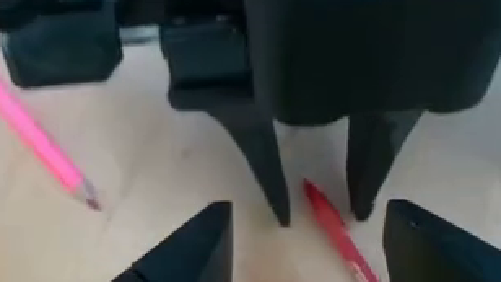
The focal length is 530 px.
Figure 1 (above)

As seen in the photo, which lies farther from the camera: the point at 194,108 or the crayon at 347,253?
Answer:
It's the crayon at 347,253.
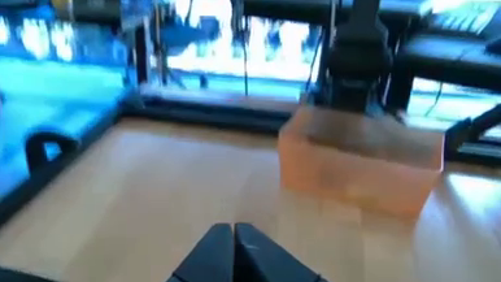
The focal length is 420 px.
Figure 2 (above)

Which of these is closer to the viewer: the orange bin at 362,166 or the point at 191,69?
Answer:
The orange bin at 362,166.
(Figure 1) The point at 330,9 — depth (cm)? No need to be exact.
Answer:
I'd say 9 cm.
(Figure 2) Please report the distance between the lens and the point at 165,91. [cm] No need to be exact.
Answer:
Around 80 cm.
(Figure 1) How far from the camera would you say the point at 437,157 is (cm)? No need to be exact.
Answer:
22 cm.
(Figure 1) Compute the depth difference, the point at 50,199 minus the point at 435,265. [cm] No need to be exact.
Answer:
14 cm farther.
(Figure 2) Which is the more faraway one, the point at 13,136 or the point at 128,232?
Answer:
I think the point at 13,136.
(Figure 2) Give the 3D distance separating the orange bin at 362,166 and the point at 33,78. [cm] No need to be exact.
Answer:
It's about 339 cm.
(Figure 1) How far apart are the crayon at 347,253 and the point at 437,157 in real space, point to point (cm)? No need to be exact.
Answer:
That's roughly 6 cm.
